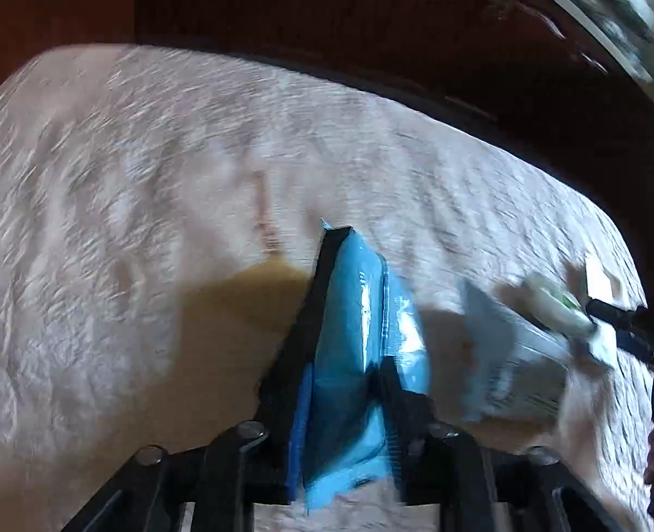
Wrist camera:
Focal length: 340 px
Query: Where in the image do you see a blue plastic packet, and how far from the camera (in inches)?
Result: (360, 335), 4.5 inches
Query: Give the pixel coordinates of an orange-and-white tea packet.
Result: I can't spot any orange-and-white tea packet.
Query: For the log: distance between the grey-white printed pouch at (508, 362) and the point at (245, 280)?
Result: around 5.8 inches
